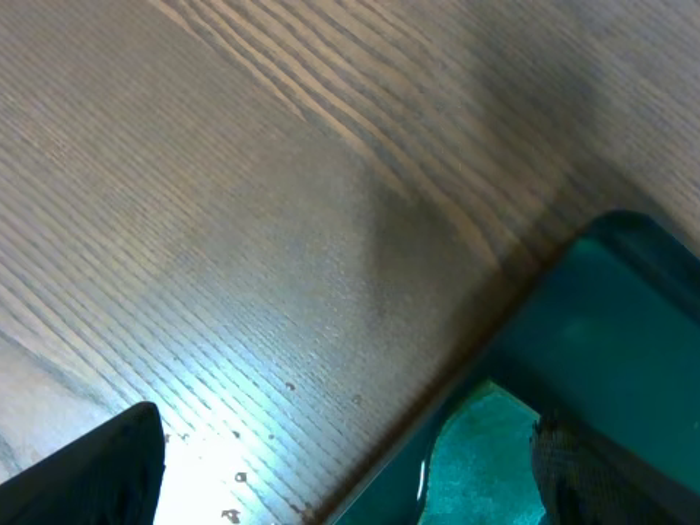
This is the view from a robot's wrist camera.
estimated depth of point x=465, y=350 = 25 cm
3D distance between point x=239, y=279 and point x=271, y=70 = 12 cm
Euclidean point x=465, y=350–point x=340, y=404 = 7 cm
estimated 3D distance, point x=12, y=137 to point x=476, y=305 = 27 cm
